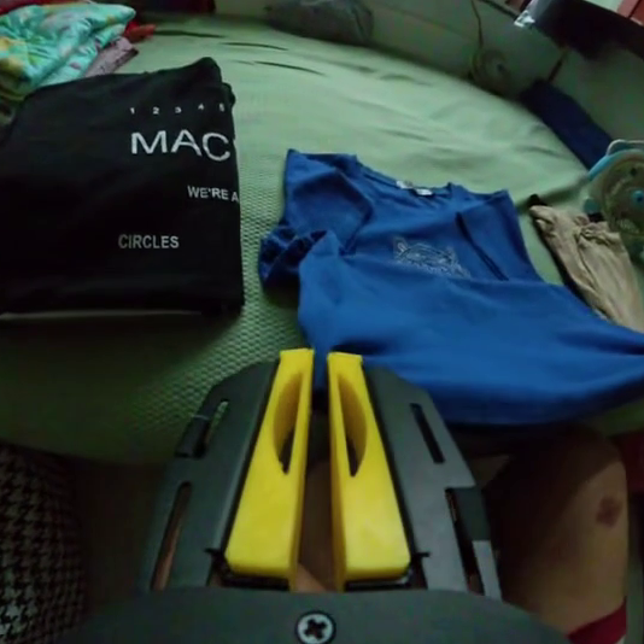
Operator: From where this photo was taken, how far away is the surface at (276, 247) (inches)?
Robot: 21.5 inches
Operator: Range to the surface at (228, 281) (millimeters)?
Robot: 475 millimeters
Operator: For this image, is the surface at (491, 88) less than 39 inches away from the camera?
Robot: no
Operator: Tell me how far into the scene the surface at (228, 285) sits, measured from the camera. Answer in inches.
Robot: 18.6 inches
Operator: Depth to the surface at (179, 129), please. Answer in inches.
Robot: 18.7 inches
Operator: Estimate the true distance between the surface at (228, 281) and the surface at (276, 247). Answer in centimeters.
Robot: 11.1 centimeters
